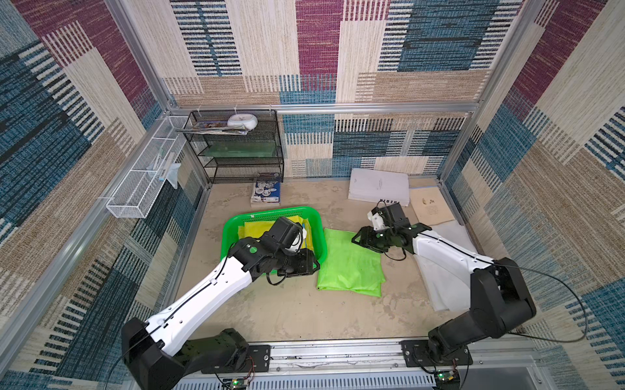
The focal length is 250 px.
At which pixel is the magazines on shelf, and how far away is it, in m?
(221, 128), 0.807 m
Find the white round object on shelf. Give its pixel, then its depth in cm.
(249, 122), 89.9 cm
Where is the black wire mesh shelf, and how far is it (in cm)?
(246, 145), 108.4 cm
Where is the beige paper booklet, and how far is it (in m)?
(429, 208), 1.112 m
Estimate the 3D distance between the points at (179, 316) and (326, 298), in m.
0.545
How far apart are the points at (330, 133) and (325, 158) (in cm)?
13.8
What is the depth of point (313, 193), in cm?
117.9
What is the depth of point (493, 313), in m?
0.437
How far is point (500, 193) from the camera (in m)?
0.891
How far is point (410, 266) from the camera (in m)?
0.951
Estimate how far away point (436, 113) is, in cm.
100.9
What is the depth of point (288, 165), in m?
1.200
